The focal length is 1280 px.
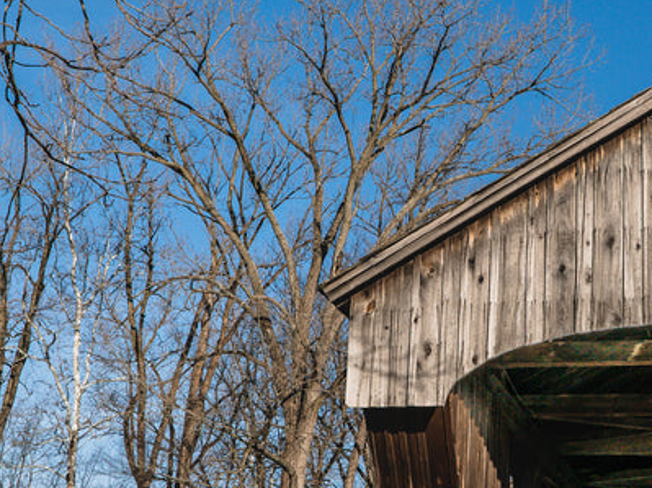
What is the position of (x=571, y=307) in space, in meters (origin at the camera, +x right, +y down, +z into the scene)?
(1.88, 0.50, 9.93)

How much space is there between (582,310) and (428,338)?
1204 millimetres

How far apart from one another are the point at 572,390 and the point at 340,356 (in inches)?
338

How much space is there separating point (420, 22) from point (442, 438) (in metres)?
11.0

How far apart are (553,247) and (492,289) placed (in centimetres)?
57

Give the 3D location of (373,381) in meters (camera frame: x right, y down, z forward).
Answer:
(0.37, 1.09, 10.13)

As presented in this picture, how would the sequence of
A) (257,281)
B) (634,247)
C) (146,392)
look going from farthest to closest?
(146,392) → (257,281) → (634,247)

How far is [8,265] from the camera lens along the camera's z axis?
24572 mm

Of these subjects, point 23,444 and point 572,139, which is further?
point 23,444

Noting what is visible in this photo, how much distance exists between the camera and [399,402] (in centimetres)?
999

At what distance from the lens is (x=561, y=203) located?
10133mm

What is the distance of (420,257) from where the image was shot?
34.1 ft

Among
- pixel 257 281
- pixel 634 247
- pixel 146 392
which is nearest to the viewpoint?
pixel 634 247

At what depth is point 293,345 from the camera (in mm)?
19330

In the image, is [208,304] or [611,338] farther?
[208,304]

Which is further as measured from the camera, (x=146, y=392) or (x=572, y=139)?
(x=146, y=392)

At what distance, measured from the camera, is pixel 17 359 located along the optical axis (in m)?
25.3

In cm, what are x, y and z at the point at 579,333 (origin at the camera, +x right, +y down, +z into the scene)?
(193, 69, 988)

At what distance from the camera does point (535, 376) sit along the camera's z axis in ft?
39.8

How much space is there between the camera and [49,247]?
82.1 feet

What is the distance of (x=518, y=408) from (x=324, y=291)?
3.06 m

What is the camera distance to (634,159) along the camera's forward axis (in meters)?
10.0

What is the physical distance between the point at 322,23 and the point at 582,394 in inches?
356
